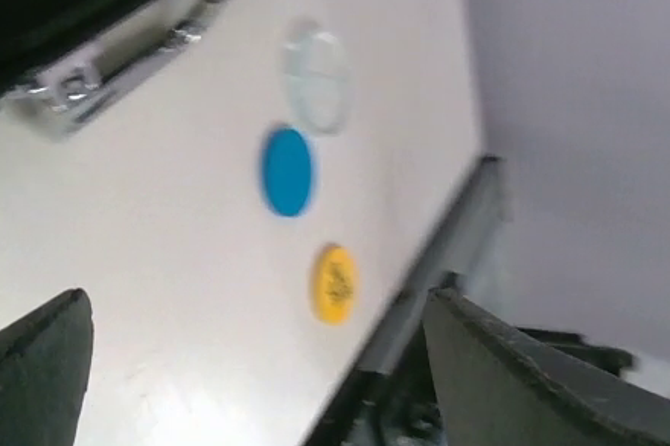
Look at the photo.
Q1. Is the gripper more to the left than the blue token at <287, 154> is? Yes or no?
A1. yes

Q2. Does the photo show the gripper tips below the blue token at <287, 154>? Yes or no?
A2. Yes.

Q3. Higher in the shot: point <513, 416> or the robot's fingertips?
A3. The robot's fingertips are higher in the shot.

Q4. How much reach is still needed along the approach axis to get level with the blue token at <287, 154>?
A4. The blue token at <287, 154>: 182 mm.

